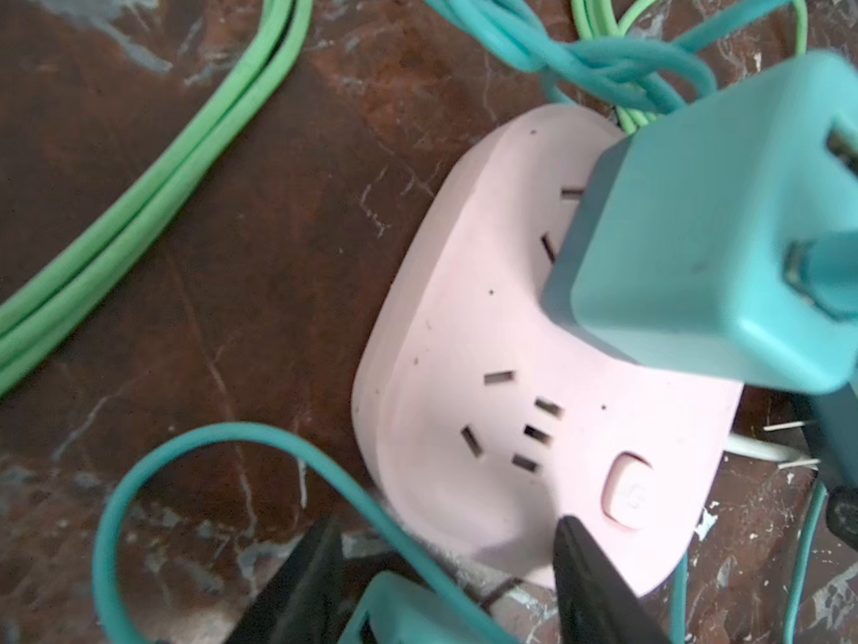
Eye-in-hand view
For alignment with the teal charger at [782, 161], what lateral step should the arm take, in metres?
Just about 0.043m to the right.
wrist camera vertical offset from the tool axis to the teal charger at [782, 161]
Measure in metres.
0.077m up.
